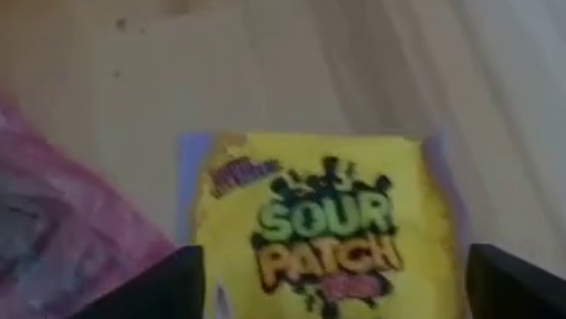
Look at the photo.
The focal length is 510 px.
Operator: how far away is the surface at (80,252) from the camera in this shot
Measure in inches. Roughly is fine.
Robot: about 5 in
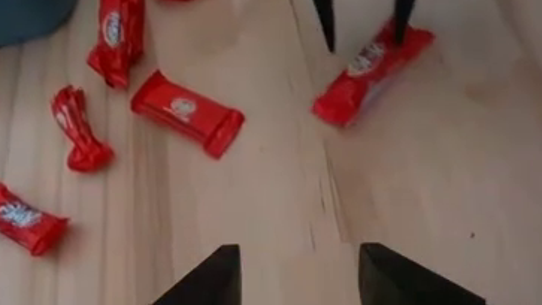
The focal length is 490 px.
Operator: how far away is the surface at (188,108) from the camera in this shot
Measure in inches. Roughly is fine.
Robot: about 14 in
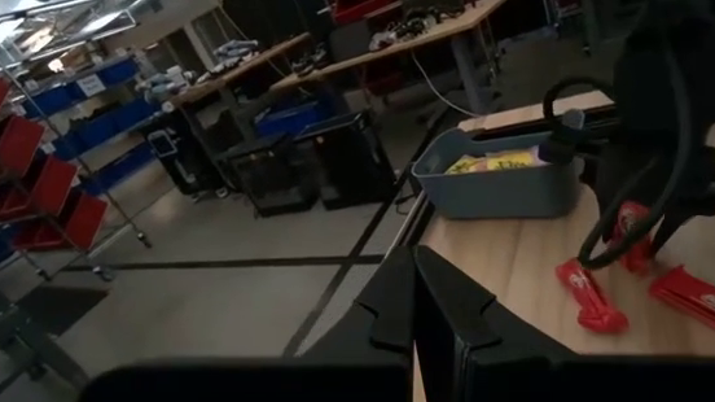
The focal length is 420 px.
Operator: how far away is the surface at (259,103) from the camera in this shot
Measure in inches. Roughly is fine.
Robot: about 139 in
